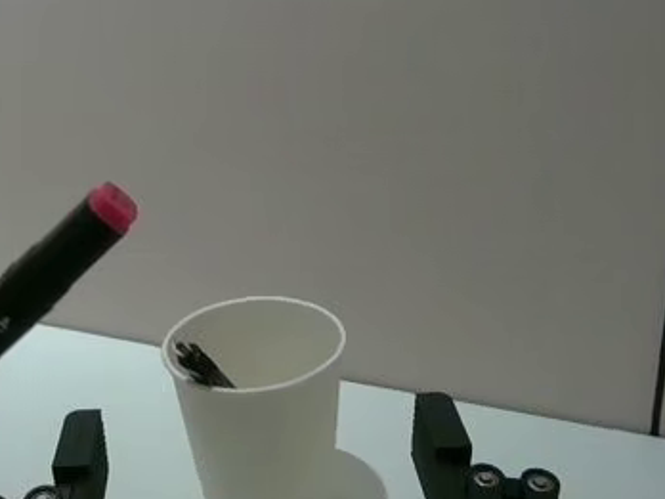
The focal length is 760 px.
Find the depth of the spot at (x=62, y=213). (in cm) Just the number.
55.9

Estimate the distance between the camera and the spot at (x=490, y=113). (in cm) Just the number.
41.5

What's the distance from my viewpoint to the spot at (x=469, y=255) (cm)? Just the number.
45.8

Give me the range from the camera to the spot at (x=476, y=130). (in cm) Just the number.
42.2

